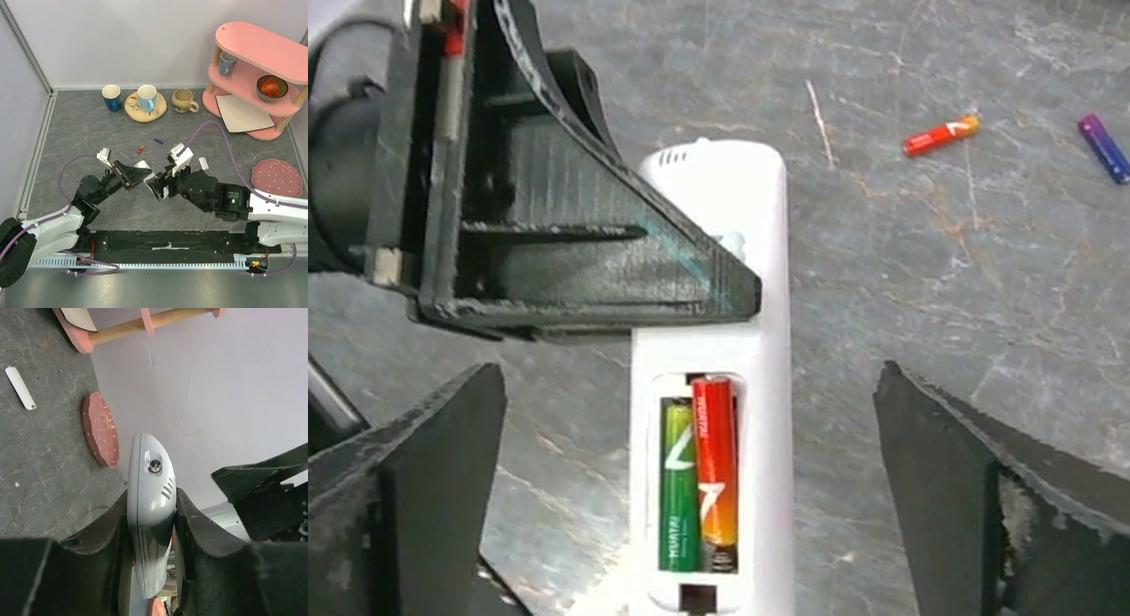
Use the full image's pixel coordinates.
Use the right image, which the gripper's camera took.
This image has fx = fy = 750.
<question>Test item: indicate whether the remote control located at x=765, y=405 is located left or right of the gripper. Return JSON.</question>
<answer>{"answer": "right"}</answer>
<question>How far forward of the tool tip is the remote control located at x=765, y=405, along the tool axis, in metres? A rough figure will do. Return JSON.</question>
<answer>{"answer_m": 0.02}</answer>
